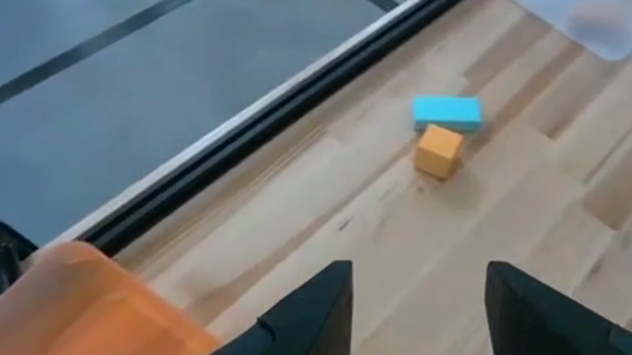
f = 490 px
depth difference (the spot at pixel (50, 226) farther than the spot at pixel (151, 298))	1.101 m
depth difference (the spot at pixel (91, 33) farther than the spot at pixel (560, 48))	1.405 m
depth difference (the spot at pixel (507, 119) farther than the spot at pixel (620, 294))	0.102 m
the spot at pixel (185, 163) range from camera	0.424 m
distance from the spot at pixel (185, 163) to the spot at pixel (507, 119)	0.293 m
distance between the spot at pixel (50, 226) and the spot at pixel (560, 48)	1.403 m
